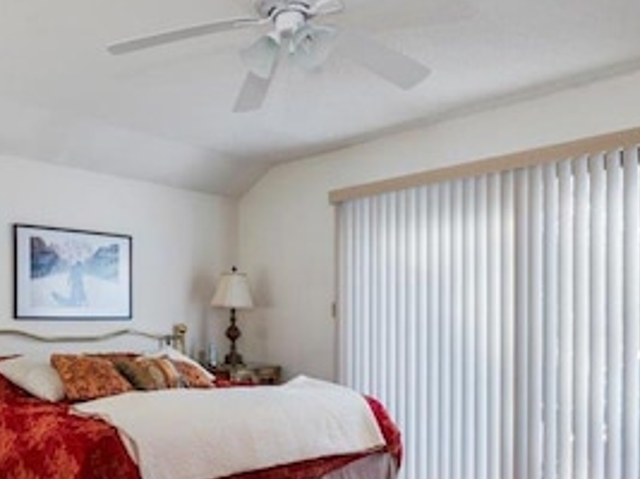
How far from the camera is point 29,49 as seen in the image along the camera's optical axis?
3.45 metres

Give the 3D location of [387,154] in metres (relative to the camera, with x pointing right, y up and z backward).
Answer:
(0.47, 0.62, -5.39)

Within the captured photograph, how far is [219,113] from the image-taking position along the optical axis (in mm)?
4675

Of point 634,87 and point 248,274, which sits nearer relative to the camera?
point 634,87

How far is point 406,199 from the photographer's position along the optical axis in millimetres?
5243

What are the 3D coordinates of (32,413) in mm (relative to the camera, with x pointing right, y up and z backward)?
(-1539, -924, -3161)

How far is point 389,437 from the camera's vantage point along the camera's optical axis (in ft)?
13.1

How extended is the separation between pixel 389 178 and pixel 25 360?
3.04 metres

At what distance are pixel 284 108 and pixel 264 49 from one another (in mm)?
1878

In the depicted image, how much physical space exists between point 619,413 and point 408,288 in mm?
1664

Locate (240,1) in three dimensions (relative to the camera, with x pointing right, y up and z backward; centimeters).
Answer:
(-38, 104, -305)

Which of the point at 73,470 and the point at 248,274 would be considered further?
the point at 248,274

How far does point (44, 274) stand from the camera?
475 centimetres

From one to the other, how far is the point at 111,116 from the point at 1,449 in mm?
2517

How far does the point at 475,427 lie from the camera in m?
4.68

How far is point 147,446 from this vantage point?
107 inches

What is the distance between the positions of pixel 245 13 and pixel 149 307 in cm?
304

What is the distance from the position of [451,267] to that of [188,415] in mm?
2556

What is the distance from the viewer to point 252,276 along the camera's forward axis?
20.5 feet

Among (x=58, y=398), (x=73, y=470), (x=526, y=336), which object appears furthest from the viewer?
(x=526, y=336)

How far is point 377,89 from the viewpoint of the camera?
4.33 meters

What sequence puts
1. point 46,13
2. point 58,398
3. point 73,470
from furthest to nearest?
point 58,398 > point 46,13 > point 73,470
